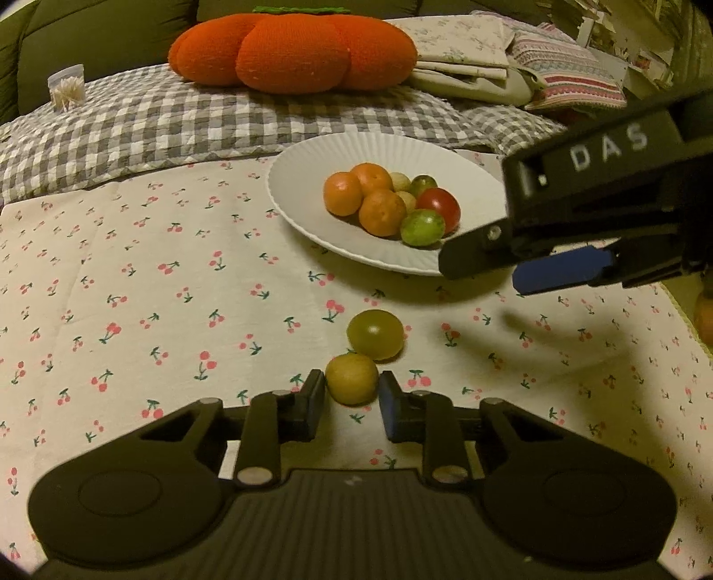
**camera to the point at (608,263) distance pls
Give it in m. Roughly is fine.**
Approx. 0.12 m

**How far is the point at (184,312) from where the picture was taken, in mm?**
Approx. 197 mm

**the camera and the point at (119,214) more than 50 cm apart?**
No

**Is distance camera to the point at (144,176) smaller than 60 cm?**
Yes

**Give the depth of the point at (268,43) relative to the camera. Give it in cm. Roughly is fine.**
Approx. 28 cm

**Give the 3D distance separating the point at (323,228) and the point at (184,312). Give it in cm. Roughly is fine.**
Approx. 11 cm

